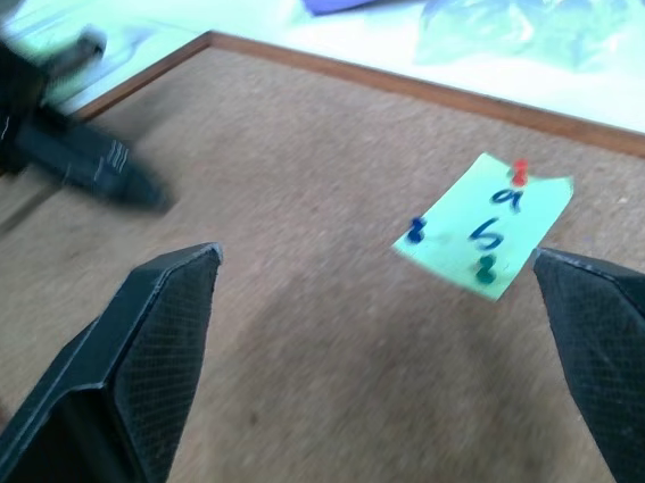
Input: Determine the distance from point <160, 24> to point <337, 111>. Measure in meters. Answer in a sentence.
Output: distance from point <160, 24> to point <337, 111> is roughly 0.268 m
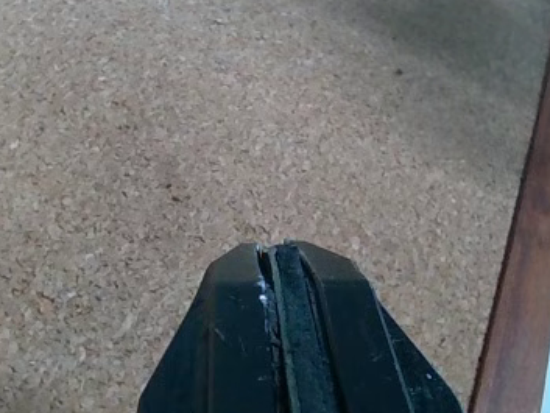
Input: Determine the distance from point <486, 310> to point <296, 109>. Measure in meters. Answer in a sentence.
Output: distance from point <486, 310> to point <296, 109> is roughly 0.088 m
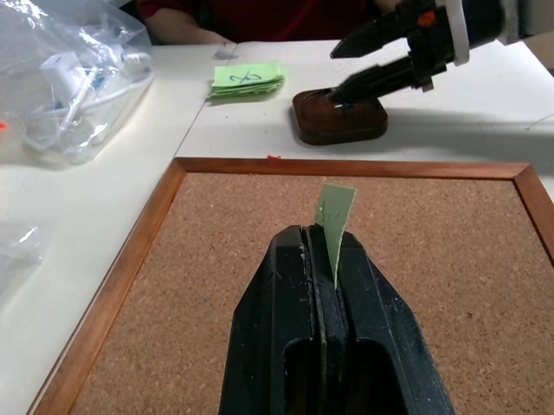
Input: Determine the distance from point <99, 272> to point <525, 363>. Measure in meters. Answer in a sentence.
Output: distance from point <99, 272> to point <525, 363> is roughly 0.260 m
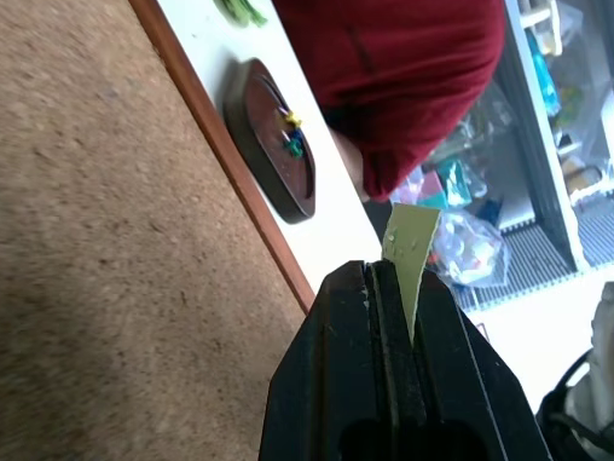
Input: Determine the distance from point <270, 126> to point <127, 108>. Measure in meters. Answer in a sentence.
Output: distance from point <270, 126> to point <127, 108> is roughly 0.137 m
